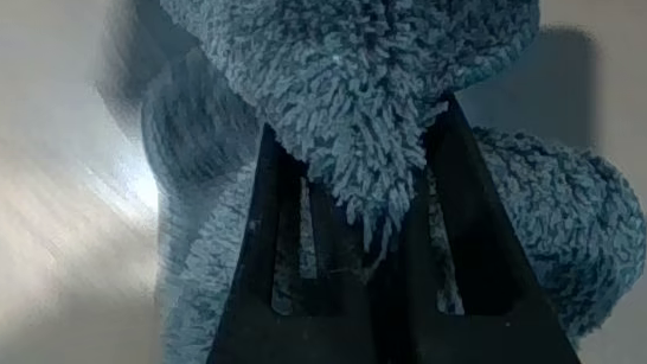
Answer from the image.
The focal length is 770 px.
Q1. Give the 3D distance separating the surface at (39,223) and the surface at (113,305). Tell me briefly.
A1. Approximately 29 millimetres.

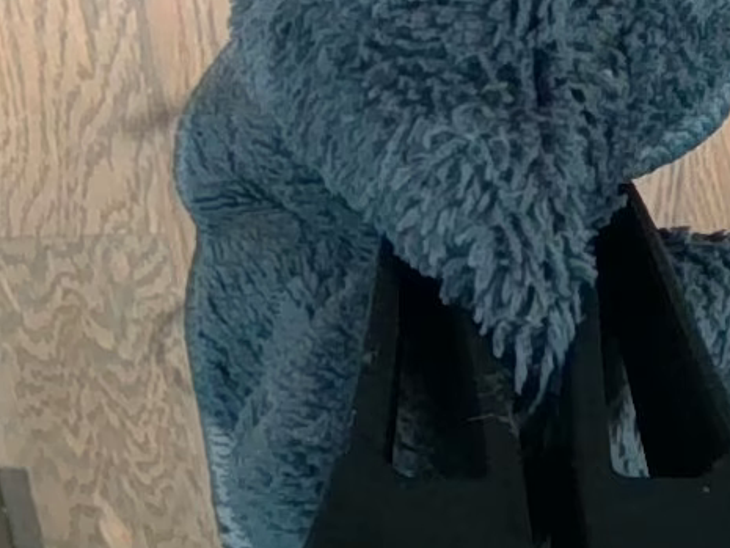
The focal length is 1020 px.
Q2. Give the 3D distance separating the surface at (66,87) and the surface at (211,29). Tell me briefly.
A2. Approximately 80 millimetres.

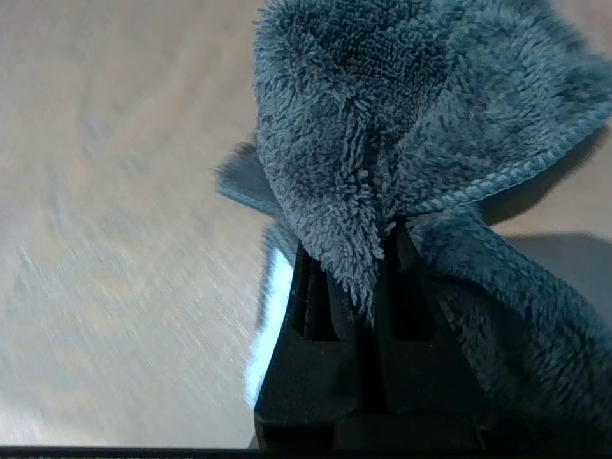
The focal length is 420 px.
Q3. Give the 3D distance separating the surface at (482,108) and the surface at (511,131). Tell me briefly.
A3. Approximately 11 millimetres.

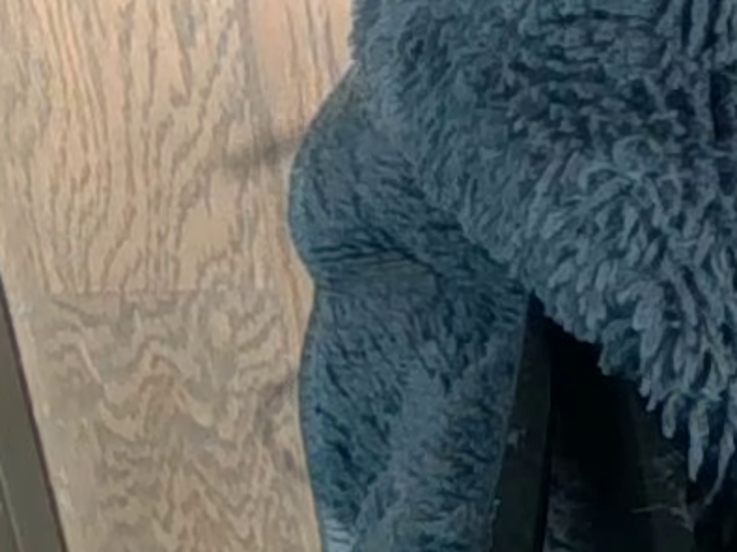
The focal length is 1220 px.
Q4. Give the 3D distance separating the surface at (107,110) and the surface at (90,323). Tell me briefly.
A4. Approximately 104 millimetres.

